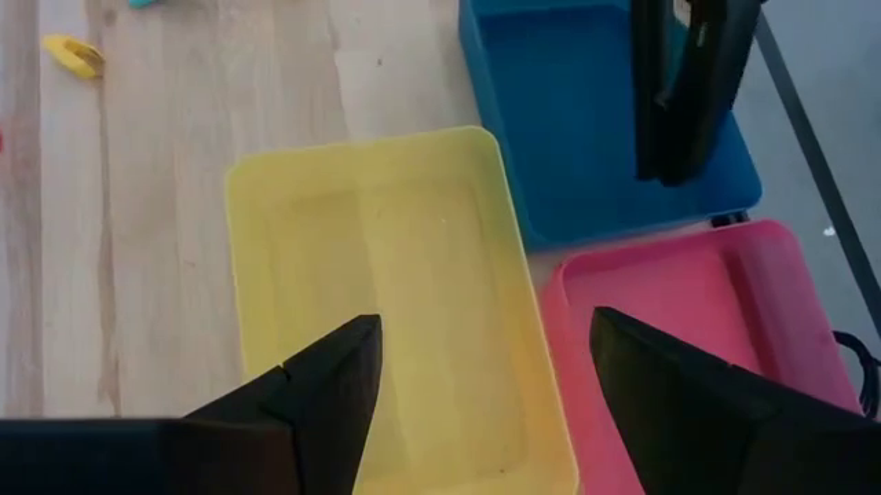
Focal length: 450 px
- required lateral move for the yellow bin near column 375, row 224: left
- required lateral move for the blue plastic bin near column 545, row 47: right
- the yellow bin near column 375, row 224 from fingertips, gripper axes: left by 7 cm / down by 5 cm / forward by 25 cm
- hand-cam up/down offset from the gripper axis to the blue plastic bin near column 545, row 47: up by 9 cm
